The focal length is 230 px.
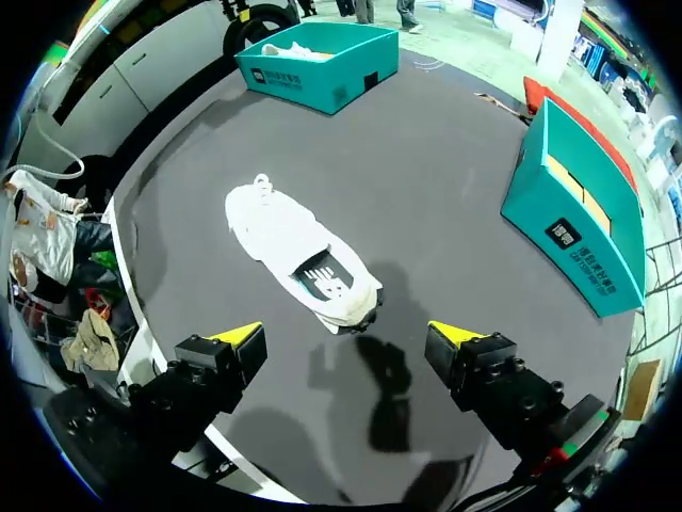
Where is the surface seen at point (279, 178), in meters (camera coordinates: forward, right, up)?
(0.396, -0.123, 0.124)

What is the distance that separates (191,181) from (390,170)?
449 millimetres

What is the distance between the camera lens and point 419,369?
0.264 m

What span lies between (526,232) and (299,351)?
0.418 metres

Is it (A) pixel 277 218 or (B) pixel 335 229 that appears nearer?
(A) pixel 277 218

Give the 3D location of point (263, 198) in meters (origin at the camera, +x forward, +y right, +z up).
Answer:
(0.291, -0.112, 0.064)

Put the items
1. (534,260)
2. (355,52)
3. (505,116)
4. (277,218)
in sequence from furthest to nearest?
(505,116) > (355,52) > (534,260) > (277,218)

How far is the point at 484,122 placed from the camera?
0.410 m

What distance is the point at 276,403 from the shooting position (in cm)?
26.3

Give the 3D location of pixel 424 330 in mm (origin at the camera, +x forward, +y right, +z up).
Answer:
(283, 109, -117)

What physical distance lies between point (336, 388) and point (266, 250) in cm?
20.8

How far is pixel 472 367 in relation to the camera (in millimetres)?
63

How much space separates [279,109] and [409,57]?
2623mm

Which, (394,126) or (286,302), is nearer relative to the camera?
(286,302)

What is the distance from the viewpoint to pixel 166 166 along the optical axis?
47.5cm

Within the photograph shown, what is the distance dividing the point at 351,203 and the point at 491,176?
0.920 ft

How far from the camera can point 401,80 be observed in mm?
485

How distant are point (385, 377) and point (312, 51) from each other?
0.964 metres

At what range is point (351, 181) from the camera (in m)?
0.376

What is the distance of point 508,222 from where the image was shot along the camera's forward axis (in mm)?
322

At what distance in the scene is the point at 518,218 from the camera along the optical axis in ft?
0.979

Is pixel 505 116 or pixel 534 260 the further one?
pixel 505 116

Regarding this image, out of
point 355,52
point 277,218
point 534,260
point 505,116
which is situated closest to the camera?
point 277,218
